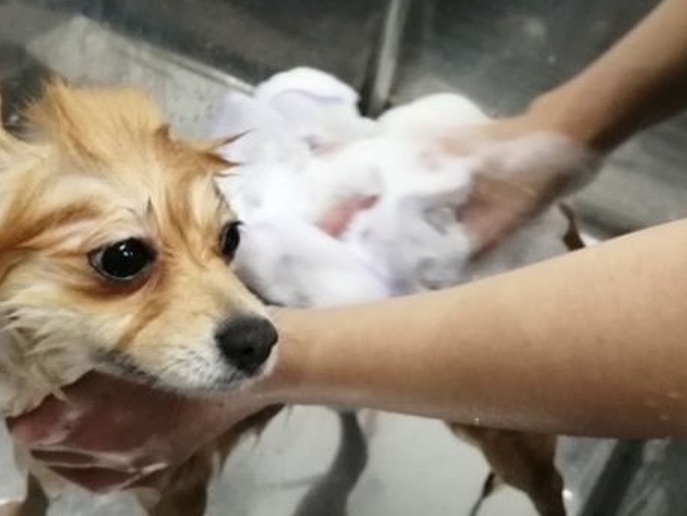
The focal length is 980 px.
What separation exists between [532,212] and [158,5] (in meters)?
0.47

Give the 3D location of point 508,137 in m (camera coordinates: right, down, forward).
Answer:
(0.18, -0.13, 1.10)

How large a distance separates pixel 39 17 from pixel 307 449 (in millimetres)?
612

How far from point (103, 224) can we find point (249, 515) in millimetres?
581

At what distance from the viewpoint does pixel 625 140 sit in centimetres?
111

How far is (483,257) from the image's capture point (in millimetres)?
1058

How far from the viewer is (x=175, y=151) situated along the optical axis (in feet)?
2.37

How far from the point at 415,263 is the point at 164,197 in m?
0.41

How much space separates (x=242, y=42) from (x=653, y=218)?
65 cm

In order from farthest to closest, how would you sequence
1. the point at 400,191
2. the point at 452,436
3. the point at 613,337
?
the point at 452,436 → the point at 400,191 → the point at 613,337

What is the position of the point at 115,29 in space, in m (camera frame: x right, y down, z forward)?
(-0.24, -0.24, 1.02)

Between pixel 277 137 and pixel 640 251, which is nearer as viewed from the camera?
pixel 640 251

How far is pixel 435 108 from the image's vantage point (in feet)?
4.04

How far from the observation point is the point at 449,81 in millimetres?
1474

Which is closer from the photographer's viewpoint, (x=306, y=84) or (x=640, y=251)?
(x=640, y=251)

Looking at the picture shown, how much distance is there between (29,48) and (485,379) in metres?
0.57

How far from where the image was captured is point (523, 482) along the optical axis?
105 cm

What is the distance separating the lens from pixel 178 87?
3.74 feet

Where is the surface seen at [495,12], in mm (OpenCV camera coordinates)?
(218, -353, 1406)

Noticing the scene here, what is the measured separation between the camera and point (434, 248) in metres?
1.04

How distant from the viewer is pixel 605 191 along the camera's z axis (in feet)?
4.59

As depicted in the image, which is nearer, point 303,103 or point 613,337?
point 613,337

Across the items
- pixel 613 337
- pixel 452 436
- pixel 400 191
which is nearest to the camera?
pixel 613 337
